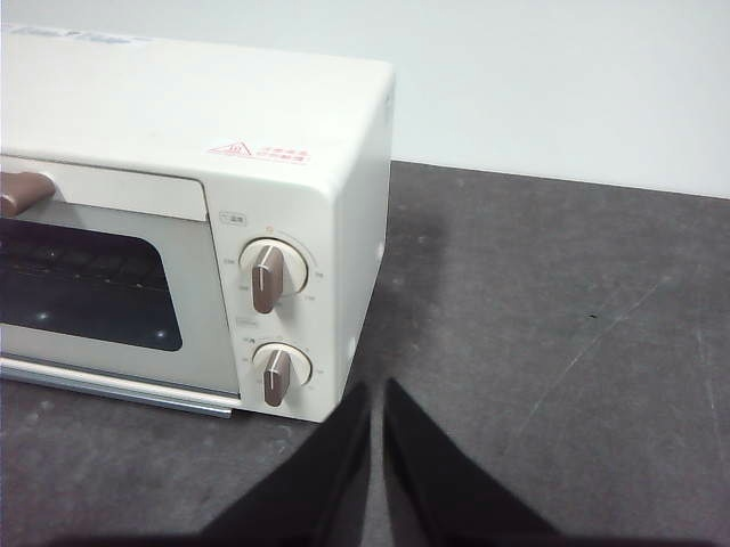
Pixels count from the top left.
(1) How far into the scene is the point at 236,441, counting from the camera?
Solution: 35.8 cm
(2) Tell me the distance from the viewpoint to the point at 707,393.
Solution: 41.5 cm
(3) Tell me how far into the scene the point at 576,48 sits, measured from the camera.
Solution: 61.7 cm
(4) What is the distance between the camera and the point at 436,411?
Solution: 38.7 cm
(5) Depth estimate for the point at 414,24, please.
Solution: 63.1 cm
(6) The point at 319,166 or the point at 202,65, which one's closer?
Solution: the point at 319,166
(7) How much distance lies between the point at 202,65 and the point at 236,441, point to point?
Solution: 26.3 cm
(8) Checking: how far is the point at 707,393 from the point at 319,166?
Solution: 37.0 cm
